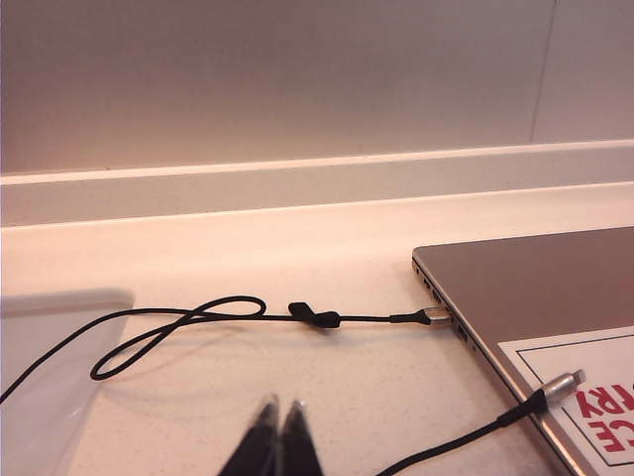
Does a band rising from the image's bottom edge touch the white sticker at pixel [595, 416] before it touches the laptop at pixel [527, 297]?
yes
If the photo is rotated 90 degrees clockwise, which ends up farther right: the white sticker at pixel [595, 416] or the laptop at pixel [527, 297]?
the laptop
